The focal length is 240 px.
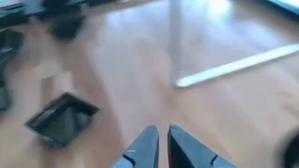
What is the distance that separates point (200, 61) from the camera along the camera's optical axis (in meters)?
0.341

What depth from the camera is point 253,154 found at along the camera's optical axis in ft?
0.736

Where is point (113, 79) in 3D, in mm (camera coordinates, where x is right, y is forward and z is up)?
(-50, 330, 7)

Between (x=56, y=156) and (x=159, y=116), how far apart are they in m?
0.118

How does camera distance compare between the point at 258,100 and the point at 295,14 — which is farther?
the point at 295,14

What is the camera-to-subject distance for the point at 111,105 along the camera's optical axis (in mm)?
291

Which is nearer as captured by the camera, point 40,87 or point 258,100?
point 258,100

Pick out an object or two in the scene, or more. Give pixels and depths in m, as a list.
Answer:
- square plate (62, 119): 0.267 m

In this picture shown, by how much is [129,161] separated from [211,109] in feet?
0.711

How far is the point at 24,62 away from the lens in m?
0.383

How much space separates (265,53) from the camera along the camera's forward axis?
33.8 cm

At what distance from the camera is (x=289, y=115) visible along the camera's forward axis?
255mm

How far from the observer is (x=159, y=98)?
293mm

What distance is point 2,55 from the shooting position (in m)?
0.378

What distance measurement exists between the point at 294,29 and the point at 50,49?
39.7 cm

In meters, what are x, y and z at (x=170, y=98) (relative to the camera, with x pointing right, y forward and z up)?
(0.026, 0.291, -0.018)

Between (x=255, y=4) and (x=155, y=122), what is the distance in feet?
1.107

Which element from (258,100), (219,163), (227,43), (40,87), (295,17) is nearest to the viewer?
(219,163)
